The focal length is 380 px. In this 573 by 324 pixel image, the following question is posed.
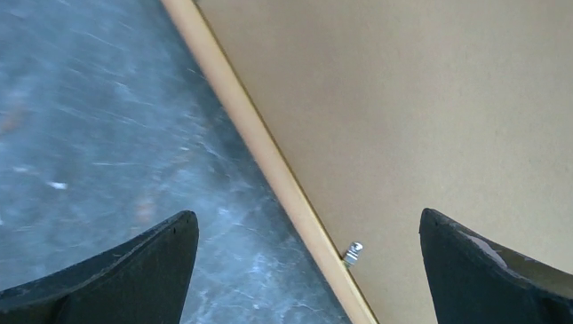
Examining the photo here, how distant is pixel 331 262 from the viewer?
258 mm

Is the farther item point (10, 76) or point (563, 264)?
point (563, 264)

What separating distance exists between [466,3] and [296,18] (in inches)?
4.45

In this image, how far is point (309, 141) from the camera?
255 millimetres

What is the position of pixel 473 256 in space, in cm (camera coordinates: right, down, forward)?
(4.9, 2.4, 9.6)

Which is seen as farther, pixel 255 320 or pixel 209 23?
pixel 255 320

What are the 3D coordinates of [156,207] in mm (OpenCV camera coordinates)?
(-87, 31, 266)

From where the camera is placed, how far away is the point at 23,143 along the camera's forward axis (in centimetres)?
25.6

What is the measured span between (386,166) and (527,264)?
6.84 inches

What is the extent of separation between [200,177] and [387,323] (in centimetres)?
17.3

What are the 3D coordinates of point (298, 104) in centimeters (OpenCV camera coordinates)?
(0.9, -3.7, 25.1)

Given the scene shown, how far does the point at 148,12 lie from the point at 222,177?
0.371 feet

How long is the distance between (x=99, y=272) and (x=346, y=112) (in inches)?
7.57

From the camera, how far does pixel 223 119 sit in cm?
25.9

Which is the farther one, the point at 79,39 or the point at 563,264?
the point at 563,264

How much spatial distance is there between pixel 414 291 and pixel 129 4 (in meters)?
0.27

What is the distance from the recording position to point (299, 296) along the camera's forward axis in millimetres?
281

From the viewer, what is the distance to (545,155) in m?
0.26

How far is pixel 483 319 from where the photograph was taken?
0.294 ft

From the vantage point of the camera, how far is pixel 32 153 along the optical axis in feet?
0.84

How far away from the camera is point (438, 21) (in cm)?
24.7
